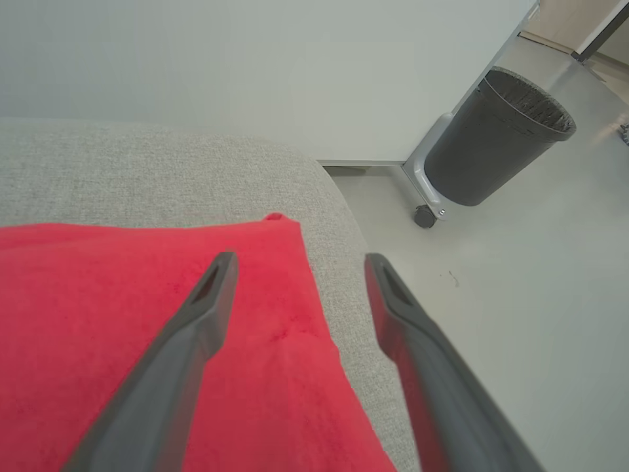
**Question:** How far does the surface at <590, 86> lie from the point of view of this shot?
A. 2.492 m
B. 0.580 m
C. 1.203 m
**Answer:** A

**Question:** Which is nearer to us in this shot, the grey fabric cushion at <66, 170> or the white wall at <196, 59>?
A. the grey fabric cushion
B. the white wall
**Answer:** A

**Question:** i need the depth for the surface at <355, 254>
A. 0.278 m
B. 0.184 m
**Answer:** A

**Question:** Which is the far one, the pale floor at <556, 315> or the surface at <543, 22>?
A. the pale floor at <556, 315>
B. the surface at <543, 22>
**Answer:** B

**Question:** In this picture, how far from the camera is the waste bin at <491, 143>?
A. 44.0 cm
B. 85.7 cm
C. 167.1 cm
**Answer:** B

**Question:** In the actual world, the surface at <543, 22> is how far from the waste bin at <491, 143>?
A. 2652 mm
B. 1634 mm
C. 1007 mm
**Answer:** A

